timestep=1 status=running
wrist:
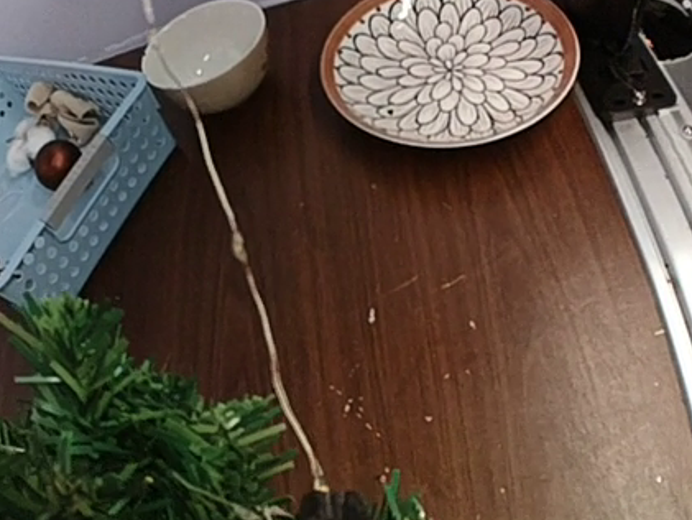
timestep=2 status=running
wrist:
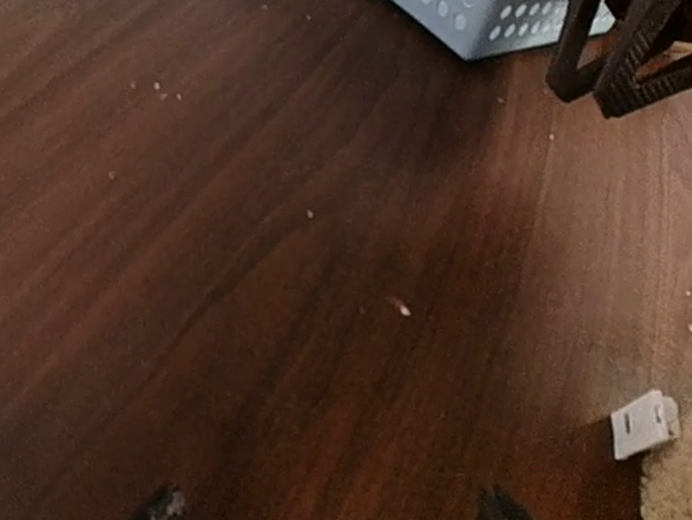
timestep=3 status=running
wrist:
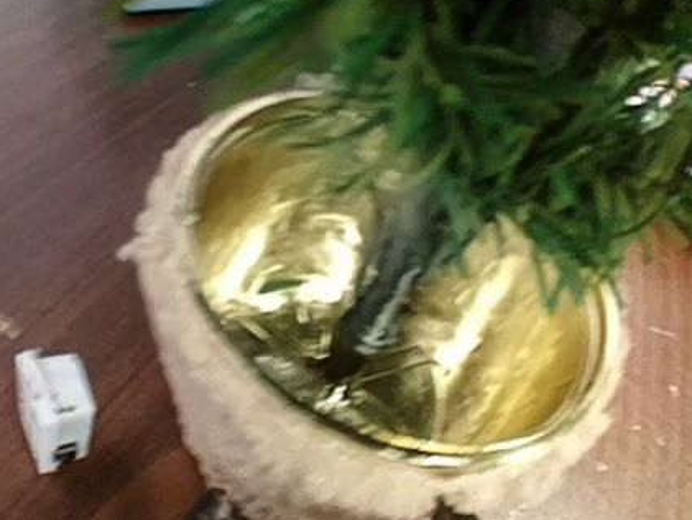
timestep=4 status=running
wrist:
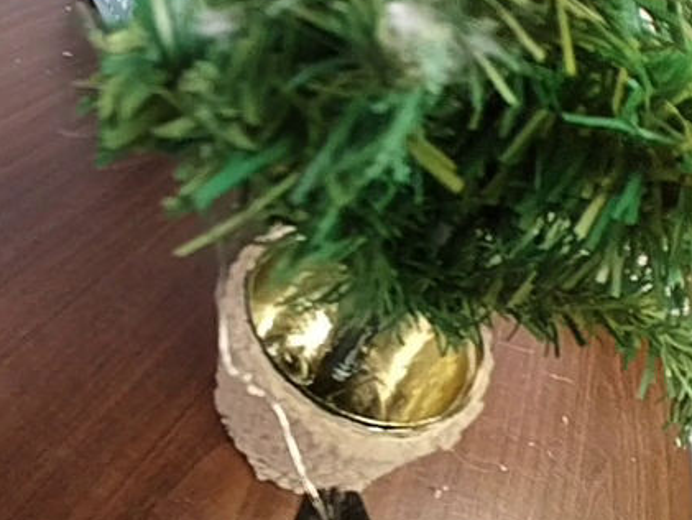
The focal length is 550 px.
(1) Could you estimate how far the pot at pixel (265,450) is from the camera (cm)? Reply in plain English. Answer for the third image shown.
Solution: The depth is 8.0 cm.
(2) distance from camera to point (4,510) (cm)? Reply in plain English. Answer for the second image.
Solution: About 13.0 cm.
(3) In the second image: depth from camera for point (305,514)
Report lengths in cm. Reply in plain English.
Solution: 15.4 cm, roughly.
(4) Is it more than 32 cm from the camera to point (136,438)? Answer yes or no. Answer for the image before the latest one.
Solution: No
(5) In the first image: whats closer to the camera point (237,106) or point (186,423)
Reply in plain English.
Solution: It looks like point (186,423) is nearer.
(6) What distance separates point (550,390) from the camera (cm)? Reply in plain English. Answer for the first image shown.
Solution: Roughly 30.6 cm.
